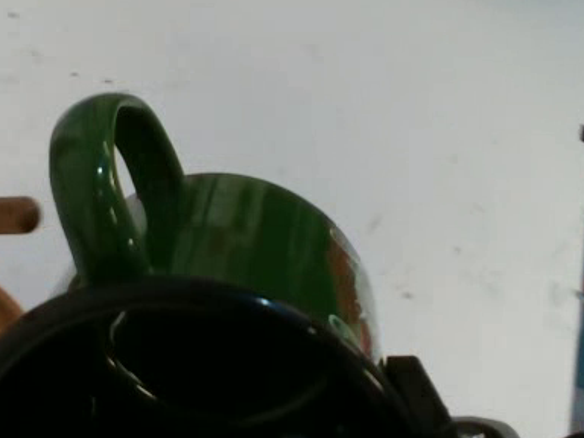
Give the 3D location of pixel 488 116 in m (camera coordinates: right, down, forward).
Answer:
(0.113, -0.059, 0.547)

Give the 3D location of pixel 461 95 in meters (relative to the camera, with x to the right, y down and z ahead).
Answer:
(0.098, -0.072, 0.553)

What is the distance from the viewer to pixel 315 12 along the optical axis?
1.880 feet

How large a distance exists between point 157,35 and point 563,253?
0.828ft

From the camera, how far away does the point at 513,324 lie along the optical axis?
1.488 ft

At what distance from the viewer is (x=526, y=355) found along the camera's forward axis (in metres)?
0.444

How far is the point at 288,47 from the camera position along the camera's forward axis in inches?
21.54

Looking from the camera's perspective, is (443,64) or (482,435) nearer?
(482,435)

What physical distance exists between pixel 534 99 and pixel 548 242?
0.361ft

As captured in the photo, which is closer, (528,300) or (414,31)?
(528,300)

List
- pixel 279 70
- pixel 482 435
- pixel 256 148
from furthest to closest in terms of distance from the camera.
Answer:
pixel 279 70 > pixel 256 148 > pixel 482 435

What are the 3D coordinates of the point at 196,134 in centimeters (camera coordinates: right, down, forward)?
(-5.0, -4.5, 48.7)

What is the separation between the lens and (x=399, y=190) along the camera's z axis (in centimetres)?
49.3

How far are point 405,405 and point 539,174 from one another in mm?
393

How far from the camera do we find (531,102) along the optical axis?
1.848 feet

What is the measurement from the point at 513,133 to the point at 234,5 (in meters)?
0.180

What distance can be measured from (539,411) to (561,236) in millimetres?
111

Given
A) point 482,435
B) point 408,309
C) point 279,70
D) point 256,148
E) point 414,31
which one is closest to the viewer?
point 482,435

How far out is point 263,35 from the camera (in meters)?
0.549

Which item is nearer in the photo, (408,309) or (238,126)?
(408,309)

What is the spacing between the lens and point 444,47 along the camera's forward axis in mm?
579

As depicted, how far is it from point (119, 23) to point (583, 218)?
27.9 centimetres

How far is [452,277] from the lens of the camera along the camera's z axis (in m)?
0.464
